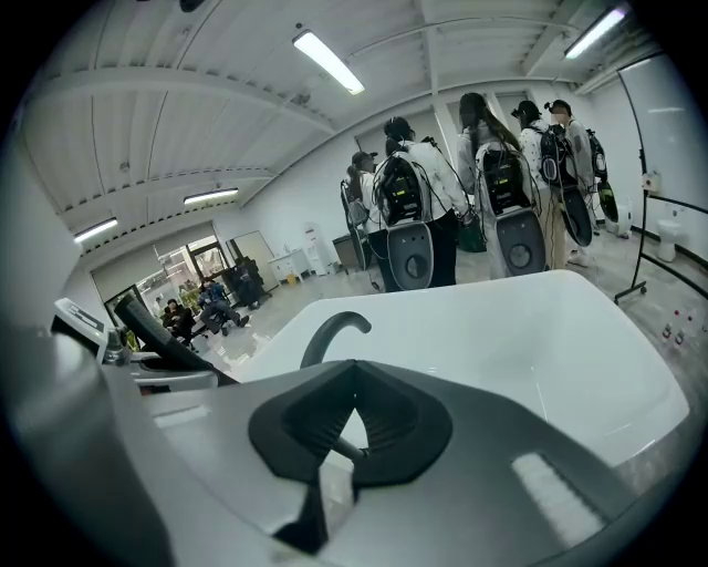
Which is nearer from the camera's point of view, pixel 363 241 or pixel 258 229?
pixel 363 241

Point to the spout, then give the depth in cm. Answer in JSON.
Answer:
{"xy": [331, 331], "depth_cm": 20.9}

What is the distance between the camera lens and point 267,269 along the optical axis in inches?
171.04

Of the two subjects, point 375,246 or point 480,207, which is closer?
point 480,207

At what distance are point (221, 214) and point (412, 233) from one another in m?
5.15

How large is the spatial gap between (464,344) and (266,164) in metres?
4.29

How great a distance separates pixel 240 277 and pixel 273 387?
163.77 inches

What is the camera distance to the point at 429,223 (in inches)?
36.58

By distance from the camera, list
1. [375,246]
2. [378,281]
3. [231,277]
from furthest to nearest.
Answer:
[231,277], [378,281], [375,246]

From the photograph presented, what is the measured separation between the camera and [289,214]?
12.152 feet

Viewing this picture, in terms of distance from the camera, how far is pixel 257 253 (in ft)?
13.81

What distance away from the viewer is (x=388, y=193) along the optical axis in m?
0.96

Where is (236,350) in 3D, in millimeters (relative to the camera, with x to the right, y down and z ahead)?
(-1704, 967, 1949)

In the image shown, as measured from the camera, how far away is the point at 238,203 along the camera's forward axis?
13.141ft

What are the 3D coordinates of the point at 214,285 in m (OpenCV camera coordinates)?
(-3.062, 0.080, 2.929)

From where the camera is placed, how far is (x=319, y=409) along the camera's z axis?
64 mm

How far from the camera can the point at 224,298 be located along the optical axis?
295.3 cm

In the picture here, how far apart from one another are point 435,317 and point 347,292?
1.96 meters
